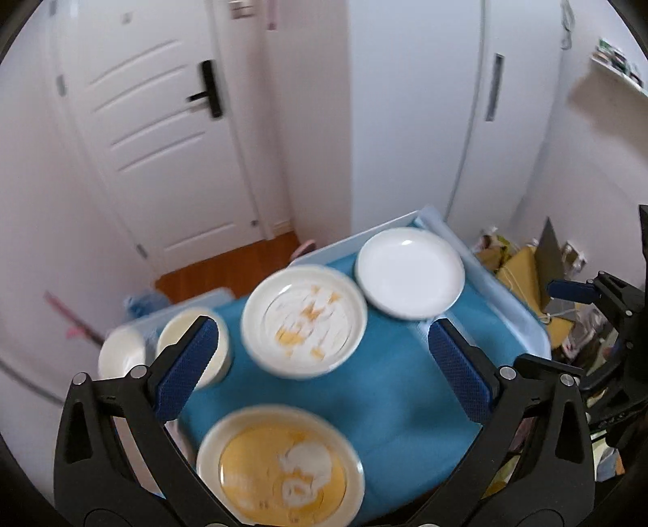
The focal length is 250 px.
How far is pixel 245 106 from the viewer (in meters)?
0.868

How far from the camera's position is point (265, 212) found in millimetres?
1328

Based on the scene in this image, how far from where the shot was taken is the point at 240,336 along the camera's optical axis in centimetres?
34.5

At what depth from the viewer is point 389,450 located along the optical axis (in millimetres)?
230

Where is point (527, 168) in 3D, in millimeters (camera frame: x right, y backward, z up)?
(843, -732, 340)

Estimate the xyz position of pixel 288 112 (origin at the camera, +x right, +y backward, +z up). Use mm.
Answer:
(-117, -742, 467)

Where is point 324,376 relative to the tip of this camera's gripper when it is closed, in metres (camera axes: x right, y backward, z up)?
(0.001, -0.175, -0.134)

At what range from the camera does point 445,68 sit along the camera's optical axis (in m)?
0.377

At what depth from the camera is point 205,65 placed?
656mm

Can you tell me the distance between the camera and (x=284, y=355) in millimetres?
306

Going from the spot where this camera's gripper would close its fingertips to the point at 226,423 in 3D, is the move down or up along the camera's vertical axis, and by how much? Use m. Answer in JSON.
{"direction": "down", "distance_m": 0.169}

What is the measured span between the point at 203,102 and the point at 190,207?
51.6 cm

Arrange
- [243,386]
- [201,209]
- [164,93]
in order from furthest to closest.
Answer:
[201,209]
[164,93]
[243,386]

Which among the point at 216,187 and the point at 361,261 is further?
the point at 216,187

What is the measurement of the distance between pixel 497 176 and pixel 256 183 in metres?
1.064

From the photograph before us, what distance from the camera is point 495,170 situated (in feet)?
2.166

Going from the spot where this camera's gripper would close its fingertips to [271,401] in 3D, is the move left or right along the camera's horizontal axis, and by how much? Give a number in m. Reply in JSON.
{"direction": "left", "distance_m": 0.070}

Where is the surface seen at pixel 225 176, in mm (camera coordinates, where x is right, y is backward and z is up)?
(-458, -1063, 348)

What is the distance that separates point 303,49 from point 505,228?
1.192 metres

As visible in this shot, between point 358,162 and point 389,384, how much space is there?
41.4 cm

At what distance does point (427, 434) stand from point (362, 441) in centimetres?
8.7

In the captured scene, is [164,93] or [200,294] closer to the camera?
[164,93]

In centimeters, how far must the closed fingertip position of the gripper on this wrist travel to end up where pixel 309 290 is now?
25.2

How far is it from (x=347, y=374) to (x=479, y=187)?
0.730 metres

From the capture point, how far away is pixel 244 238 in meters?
1.393

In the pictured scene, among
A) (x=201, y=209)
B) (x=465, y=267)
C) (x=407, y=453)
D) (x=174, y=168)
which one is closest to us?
(x=407, y=453)

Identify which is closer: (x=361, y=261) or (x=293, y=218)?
(x=361, y=261)
